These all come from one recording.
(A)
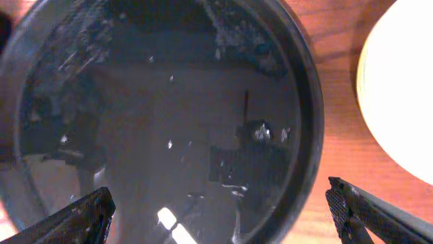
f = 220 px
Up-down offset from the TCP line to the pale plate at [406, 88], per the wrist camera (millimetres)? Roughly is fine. Up 15 millimeters
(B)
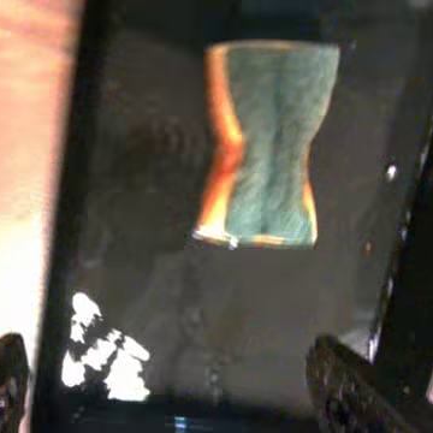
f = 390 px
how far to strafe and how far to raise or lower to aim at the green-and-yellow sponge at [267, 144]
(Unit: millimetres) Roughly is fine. Right 43 millimeters, up 27 millimeters
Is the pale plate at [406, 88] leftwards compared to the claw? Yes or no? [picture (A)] No
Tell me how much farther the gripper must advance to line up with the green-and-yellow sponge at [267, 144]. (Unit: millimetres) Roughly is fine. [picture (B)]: 93 millimeters
